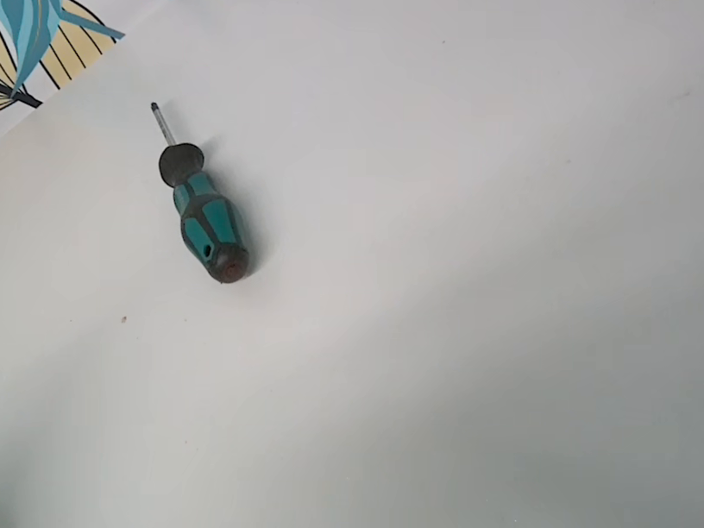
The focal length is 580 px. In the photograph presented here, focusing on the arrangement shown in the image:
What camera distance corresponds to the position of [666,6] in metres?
0.252

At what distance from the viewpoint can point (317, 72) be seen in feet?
1.082

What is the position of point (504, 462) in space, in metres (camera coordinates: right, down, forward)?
(0.044, 0.057, 0.196)

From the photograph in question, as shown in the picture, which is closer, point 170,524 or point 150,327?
point 170,524

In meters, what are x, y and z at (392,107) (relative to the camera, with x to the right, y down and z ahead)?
(0.016, -0.071, 0.290)

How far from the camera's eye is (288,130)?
1.035 ft

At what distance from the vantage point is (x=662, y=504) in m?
0.177

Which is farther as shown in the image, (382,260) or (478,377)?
(382,260)

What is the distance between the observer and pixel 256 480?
0.740 feet

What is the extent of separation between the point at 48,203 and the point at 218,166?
0.170 meters

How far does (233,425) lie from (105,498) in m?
0.073

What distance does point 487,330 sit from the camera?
0.218 meters

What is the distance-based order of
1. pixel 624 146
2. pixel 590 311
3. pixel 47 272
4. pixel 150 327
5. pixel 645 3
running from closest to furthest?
pixel 590 311, pixel 624 146, pixel 645 3, pixel 150 327, pixel 47 272

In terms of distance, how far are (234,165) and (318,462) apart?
0.167 m

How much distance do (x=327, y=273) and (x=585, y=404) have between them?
0.107 meters

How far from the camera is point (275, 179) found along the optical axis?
0.989 ft

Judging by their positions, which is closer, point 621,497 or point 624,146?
point 621,497

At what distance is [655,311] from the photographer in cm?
20.1

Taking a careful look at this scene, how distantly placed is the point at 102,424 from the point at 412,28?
24.6 cm

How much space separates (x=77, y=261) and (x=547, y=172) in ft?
0.896

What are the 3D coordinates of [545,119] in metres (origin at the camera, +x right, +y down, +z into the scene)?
(0.072, -0.053, 0.250)

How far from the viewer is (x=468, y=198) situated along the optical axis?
0.248 m

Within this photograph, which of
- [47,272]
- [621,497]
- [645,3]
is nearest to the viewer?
[621,497]
